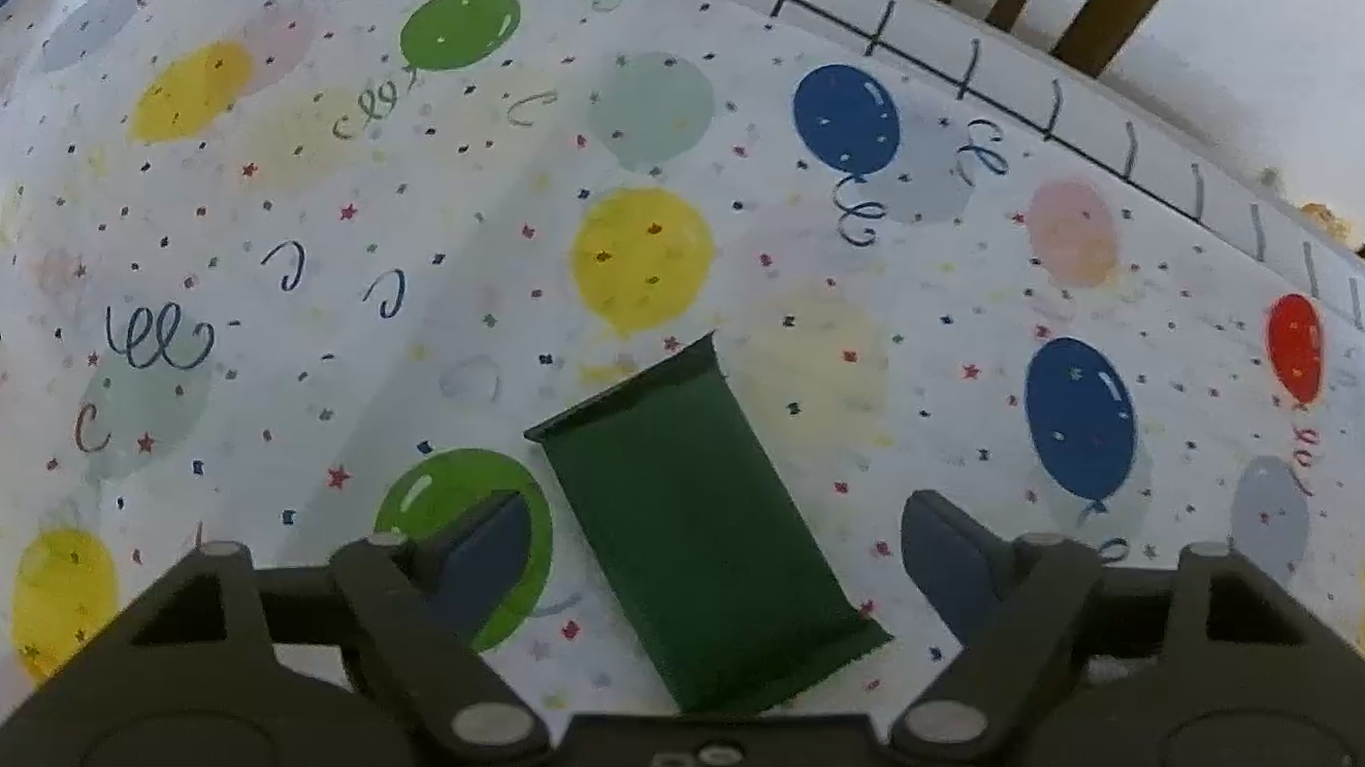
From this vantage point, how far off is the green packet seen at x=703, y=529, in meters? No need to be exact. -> 0.17
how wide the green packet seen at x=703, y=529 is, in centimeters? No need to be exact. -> 5
